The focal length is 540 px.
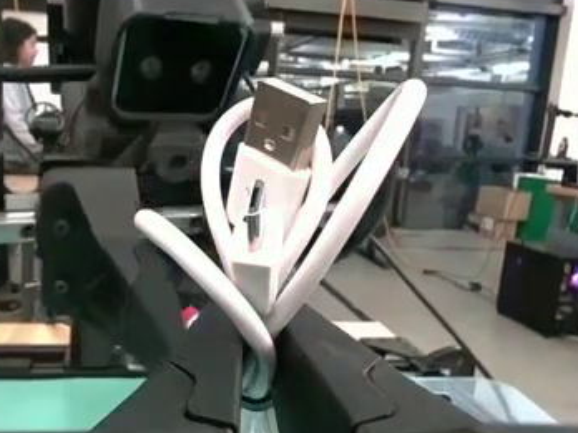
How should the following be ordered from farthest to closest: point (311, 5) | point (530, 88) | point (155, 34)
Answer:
point (530, 88)
point (311, 5)
point (155, 34)

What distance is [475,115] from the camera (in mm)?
5103

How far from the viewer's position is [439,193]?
513.8 cm

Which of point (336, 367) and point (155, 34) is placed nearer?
point (336, 367)

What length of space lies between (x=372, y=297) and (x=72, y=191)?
3.400m

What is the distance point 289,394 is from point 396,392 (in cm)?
2.2

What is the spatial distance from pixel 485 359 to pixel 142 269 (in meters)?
2.819

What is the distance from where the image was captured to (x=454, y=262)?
4.392m

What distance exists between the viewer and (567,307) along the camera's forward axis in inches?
123.98

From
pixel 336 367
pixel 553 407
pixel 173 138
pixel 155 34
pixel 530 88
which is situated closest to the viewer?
pixel 336 367

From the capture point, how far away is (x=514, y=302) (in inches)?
131.86

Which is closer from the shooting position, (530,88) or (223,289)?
(223,289)

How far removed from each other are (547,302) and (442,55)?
2.585m

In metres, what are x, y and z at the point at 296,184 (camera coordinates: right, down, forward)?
(0.001, -0.006, 0.101)

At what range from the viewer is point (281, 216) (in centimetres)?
10.1

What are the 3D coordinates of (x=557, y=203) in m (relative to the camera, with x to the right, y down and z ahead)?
(1.660, -0.081, 3.617)

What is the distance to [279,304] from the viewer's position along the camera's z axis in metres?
0.092

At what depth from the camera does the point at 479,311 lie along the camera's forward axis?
341.1 centimetres

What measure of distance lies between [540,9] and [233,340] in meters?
5.717

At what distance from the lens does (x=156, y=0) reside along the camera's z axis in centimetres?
17.0

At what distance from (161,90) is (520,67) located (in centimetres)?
550.7

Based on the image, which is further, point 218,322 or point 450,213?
point 450,213

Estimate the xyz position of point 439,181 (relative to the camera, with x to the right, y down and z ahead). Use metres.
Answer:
(1.339, -0.315, 5.119)
